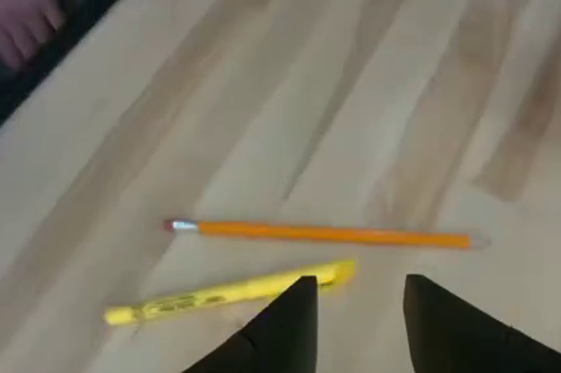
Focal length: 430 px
Q: Depth of the orange pencil at pixel (x=236, y=229) from the viewer?
Options: 130 millimetres | 68 millimetres | 247 millimetres
A: 247 millimetres
Q: left or right of the jaws: the orange pencil at pixel (x=236, y=229)
Options: right | left
A: left
Q: What's the sideways correction so the jaws line up with the yellow pen at pixel (x=334, y=274)?
A: Left by 8 millimetres
Q: how far ahead of the gripper tips is the yellow pen at pixel (x=334, y=274) along its axis
Options: 41 millimetres | 119 millimetres | 70 millimetres
A: 119 millimetres
